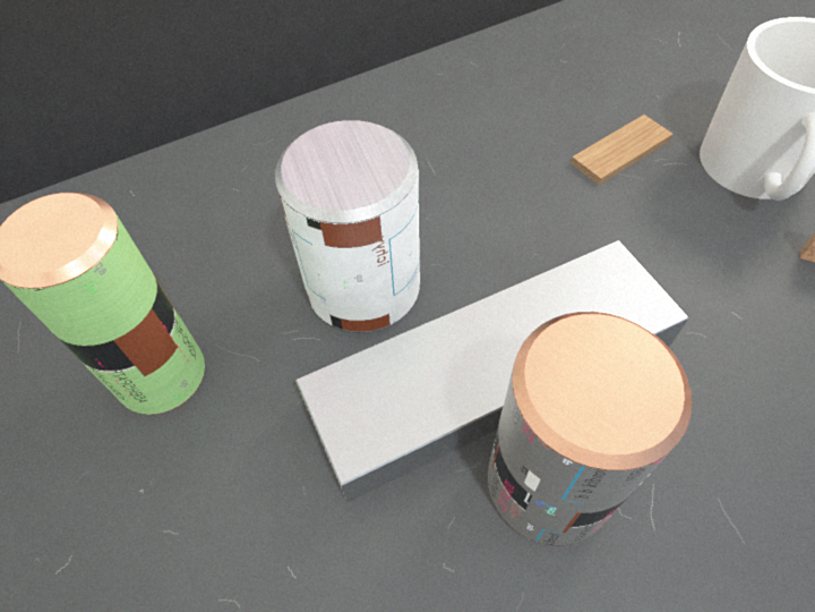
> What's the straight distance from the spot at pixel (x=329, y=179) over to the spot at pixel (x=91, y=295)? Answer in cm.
12
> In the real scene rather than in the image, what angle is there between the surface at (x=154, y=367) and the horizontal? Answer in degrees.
90
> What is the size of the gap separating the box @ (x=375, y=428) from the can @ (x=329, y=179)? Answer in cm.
2
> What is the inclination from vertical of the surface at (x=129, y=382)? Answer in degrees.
0
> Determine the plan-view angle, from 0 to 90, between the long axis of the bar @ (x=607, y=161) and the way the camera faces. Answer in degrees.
56
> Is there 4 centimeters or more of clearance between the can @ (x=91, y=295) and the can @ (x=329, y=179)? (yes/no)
yes
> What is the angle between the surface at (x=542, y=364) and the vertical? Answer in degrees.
90
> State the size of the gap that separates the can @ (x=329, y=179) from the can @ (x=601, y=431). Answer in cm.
10
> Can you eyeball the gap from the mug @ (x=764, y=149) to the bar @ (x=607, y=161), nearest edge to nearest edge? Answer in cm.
2
